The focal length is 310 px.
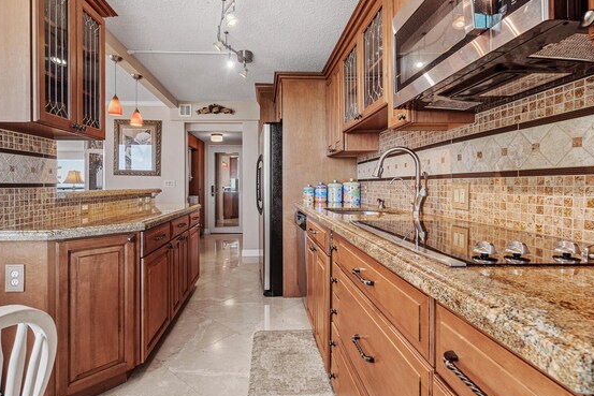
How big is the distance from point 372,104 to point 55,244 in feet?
6.16

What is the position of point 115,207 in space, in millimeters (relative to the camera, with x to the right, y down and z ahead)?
(-1495, 76, 2518)

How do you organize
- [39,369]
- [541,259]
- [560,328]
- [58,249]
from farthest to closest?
[58,249] → [541,259] → [39,369] → [560,328]

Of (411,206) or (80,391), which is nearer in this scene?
(80,391)

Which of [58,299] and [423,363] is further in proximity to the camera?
[58,299]

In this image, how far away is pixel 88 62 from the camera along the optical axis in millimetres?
1866

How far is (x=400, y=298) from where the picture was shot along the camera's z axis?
87 cm

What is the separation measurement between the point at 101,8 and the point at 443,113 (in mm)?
2193

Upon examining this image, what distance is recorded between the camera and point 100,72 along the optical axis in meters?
1.99

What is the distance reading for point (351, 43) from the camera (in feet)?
7.78

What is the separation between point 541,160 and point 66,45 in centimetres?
233

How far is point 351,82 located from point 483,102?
1208 millimetres

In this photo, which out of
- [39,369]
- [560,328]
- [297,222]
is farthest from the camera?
[297,222]

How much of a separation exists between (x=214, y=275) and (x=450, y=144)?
310cm

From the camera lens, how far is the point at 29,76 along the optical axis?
1436mm

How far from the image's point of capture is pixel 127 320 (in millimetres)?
1712

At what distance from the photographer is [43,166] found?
1.90 meters

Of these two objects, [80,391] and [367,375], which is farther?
[80,391]

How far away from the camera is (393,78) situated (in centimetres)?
153

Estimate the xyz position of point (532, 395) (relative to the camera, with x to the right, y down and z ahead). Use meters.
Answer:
(0.34, 0.28, 0.48)

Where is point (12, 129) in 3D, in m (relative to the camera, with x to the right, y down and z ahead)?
(-1.55, -0.38, 1.62)

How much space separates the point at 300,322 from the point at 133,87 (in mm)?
3707

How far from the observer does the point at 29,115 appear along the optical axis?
56.8 inches
